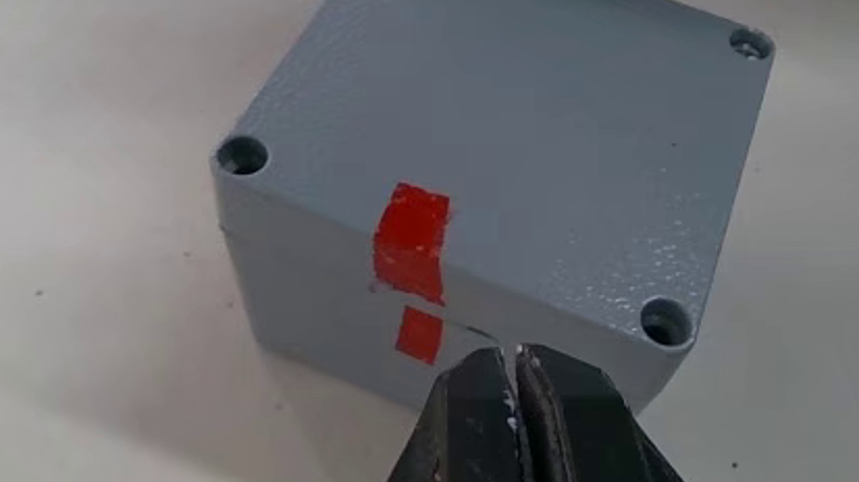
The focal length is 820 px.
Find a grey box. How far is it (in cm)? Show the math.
Pixel: (579, 106)
Edges: (252, 102), (713, 262)
Size in pixels = sqrt((713 - 252)^2 + (262 - 102)^2) = 488 px
Actual size: about 7.6 cm
Distance = focal length * actual size / size in pixels = 820 * 7.6 / 488 = 12.8 cm
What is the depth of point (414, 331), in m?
0.138
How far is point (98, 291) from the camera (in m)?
0.173
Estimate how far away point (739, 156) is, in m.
0.135
